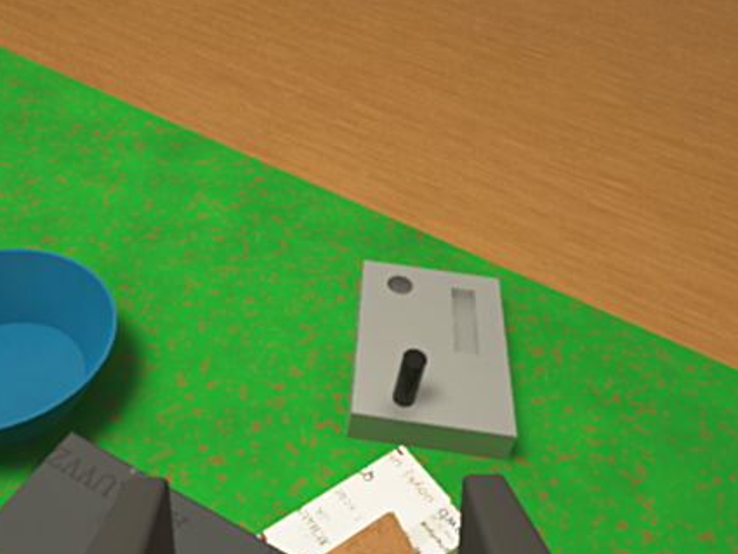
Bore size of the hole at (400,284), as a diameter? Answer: about 0.7 inches
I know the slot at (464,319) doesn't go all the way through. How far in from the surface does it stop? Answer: about 0.3 inches
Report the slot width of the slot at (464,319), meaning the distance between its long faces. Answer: about 0.6 inches
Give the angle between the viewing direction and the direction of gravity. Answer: about 47 deg
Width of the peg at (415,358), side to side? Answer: about 0.5 inches
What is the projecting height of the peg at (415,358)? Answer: about 1.4 inches
